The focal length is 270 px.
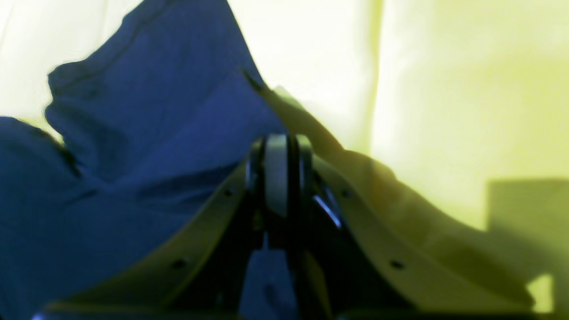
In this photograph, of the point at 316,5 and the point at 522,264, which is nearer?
the point at 522,264

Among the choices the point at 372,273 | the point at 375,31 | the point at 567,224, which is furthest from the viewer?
the point at 375,31

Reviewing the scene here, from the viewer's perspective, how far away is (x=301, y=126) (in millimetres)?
153

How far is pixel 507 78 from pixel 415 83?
0.123ft

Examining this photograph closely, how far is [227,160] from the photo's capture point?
0.511 feet

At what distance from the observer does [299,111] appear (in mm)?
155

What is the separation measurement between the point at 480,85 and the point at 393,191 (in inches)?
2.45

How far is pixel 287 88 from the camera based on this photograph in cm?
16.0

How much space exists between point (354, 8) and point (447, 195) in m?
0.111

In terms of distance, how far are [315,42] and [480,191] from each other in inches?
4.48

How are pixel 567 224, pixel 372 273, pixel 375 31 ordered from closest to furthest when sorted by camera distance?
pixel 372 273
pixel 567 224
pixel 375 31

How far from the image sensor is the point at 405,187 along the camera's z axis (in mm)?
128

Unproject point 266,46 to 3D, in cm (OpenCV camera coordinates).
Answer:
(-1.1, -7.1, 17.0)

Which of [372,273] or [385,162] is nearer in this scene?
[372,273]

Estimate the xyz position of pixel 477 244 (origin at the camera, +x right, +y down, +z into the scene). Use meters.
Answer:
(0.083, 0.036, 0.115)

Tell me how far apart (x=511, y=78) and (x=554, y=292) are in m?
0.090

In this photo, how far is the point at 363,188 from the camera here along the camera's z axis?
13.6 centimetres

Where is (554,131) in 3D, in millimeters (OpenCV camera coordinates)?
(112, -12, 111)

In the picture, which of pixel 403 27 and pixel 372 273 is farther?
pixel 403 27

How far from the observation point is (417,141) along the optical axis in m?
0.129

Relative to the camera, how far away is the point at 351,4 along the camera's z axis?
6.01 inches

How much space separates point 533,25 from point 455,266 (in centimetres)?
11.2

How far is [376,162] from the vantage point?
135 millimetres
